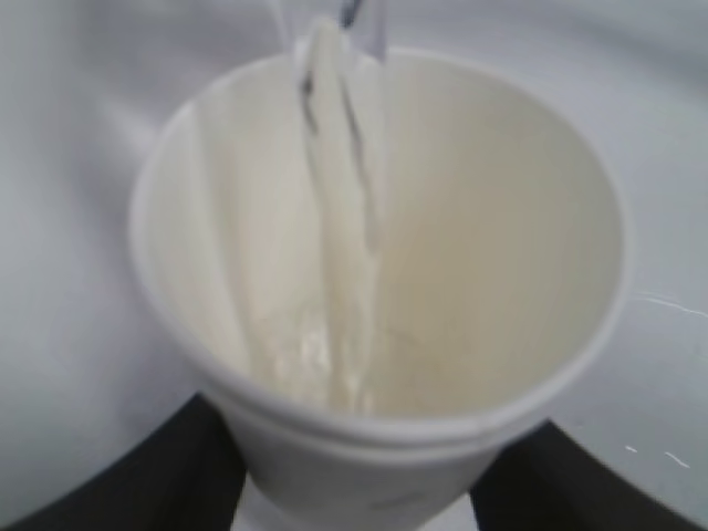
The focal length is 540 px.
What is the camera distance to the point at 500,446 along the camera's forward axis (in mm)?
95

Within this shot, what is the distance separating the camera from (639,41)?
1.094 feet

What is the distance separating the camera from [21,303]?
18.8 cm

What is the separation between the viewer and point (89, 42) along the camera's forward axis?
28.4cm

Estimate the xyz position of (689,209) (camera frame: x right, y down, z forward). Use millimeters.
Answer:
(148, -17, 243)

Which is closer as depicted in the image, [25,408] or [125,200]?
[25,408]

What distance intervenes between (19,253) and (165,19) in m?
0.165

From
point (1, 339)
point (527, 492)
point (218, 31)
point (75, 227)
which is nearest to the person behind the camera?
point (527, 492)

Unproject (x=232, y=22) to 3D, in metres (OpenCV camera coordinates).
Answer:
(-0.068, -0.126, 0.307)

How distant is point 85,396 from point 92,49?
0.191 metres

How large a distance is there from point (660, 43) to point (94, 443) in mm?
363

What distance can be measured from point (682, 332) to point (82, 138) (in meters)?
0.255

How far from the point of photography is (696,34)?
34.5 centimetres

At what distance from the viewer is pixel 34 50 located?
27.6 centimetres

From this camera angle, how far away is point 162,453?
0.268 ft

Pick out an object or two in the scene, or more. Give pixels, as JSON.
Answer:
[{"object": "cup", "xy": [443, 277]}]

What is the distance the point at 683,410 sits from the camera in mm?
183

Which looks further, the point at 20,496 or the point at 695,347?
the point at 695,347
